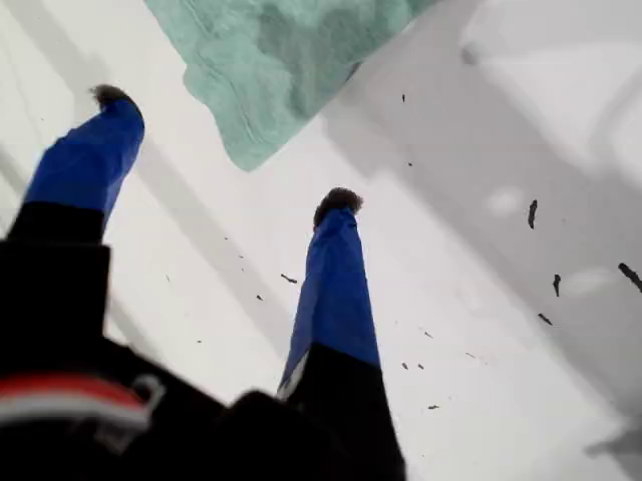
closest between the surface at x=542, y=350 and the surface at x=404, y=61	the surface at x=404, y=61
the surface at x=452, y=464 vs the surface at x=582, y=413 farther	the surface at x=452, y=464
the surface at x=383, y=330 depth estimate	10.0 inches
